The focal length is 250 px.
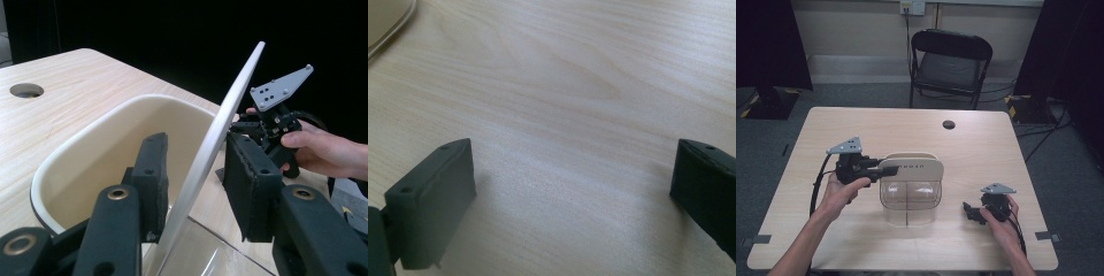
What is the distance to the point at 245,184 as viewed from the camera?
8.2cm

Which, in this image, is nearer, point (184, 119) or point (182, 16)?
point (184, 119)

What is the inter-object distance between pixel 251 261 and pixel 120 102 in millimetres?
332

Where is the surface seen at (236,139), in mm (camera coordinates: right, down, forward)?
(20, 1, 100)

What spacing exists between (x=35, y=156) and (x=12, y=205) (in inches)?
2.88

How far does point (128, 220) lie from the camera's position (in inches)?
2.37

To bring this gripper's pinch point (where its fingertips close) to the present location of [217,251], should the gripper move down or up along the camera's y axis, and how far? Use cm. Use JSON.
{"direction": "down", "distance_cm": 11.7}

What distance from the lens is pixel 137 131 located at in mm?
217

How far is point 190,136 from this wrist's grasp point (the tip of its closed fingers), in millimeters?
118

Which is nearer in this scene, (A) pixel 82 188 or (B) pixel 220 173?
(A) pixel 82 188

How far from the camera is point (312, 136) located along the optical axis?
33.2 cm

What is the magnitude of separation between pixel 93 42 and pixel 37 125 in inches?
39.62

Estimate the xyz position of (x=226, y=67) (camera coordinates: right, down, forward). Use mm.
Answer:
(160, -264, 939)

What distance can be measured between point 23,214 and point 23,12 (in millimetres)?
1470

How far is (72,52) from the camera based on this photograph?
1.867 ft

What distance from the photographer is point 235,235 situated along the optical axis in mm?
300

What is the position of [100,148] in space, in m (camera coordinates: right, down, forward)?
(-0.059, 0.008, 0.174)

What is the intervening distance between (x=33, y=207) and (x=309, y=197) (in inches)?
4.19

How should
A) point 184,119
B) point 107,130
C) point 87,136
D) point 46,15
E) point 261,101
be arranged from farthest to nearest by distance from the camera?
point 46,15 > point 261,101 > point 184,119 > point 107,130 > point 87,136

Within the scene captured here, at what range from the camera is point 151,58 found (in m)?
1.088

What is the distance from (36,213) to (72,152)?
1.81 inches

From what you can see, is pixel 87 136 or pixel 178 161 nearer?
pixel 87 136

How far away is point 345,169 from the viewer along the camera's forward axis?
36.2 cm

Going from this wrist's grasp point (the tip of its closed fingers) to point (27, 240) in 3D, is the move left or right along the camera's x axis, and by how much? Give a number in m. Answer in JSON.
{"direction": "left", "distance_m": 0.040}

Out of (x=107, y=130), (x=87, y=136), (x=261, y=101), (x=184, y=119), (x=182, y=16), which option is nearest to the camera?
(x=87, y=136)

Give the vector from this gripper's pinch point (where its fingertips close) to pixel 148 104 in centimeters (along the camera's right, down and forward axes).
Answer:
(-3.5, -3.7, 10.0)

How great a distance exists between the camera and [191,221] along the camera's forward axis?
297mm
